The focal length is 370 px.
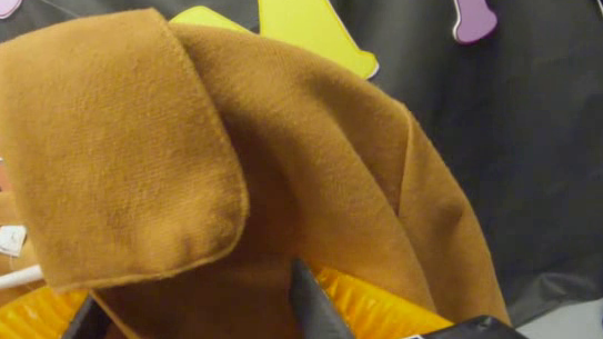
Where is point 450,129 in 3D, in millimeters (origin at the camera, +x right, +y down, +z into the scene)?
(332, -86, 730)

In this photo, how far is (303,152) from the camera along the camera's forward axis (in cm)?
12.1

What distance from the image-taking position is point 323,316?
0.110 m

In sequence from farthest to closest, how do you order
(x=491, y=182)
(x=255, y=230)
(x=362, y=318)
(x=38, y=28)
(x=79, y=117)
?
(x=491, y=182)
(x=38, y=28)
(x=255, y=230)
(x=362, y=318)
(x=79, y=117)

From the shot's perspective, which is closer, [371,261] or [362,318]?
[362,318]

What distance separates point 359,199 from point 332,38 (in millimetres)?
596

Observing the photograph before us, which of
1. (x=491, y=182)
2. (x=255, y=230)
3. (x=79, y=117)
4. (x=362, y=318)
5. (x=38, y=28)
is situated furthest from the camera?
(x=491, y=182)

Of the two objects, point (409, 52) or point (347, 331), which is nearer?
point (347, 331)

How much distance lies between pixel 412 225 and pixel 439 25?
64.2cm

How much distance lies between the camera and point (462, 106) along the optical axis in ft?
2.328

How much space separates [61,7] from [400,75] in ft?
2.410

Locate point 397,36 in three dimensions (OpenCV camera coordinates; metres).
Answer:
(0.204, -0.283, 0.644)

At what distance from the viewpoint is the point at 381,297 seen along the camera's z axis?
4.65 inches

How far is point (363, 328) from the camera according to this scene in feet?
0.329

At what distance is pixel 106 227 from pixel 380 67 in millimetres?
670

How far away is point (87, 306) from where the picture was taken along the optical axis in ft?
0.326

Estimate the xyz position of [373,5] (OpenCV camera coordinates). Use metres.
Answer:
(0.163, -0.352, 0.626)

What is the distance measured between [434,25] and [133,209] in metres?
0.720

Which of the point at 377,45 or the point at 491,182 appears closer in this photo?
the point at 377,45

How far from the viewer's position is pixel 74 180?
80 mm

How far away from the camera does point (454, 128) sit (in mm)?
730

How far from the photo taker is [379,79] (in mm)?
679
